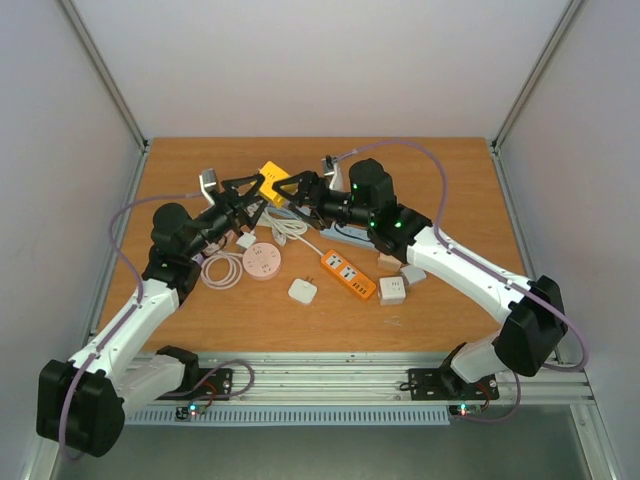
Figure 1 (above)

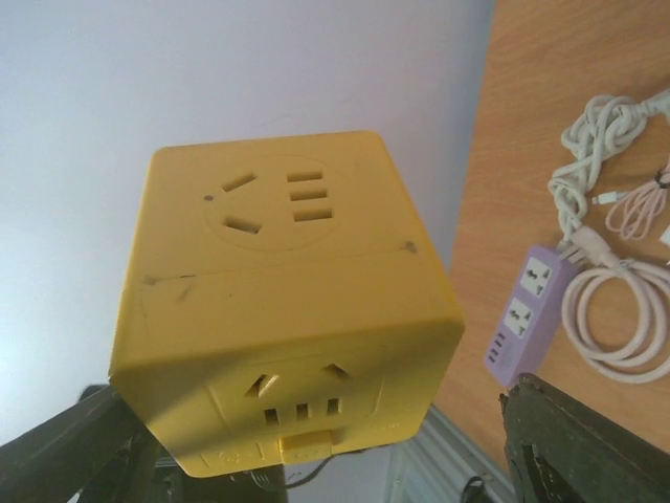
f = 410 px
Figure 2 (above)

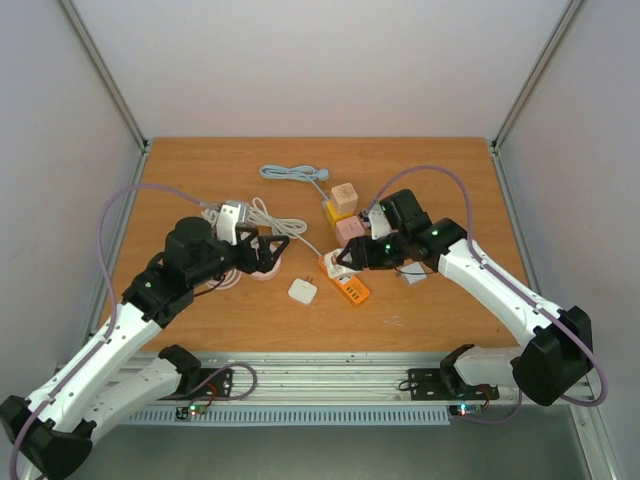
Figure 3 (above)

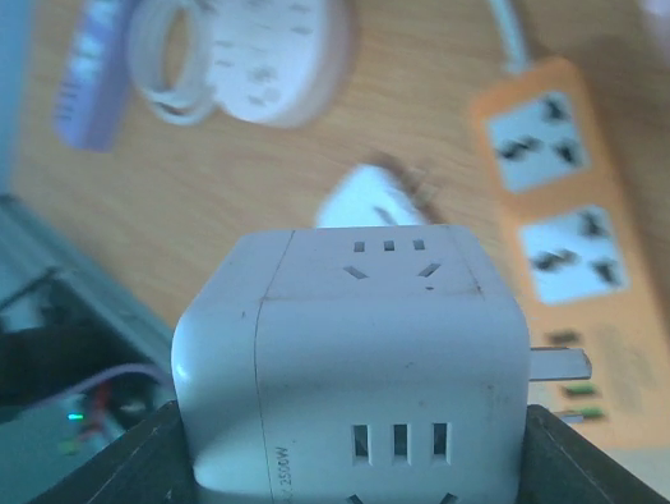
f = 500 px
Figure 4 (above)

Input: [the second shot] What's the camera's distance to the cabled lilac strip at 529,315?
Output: 431 millimetres
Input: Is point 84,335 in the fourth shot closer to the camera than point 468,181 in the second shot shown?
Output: yep
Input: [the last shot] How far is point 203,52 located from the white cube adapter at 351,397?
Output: 347 millimetres
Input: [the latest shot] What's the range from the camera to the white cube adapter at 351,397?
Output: 77 millimetres
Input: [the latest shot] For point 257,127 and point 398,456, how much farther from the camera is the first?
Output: 268 millimetres
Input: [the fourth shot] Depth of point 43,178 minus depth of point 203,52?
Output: 188 millimetres
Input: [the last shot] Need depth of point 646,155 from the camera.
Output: 207 millimetres
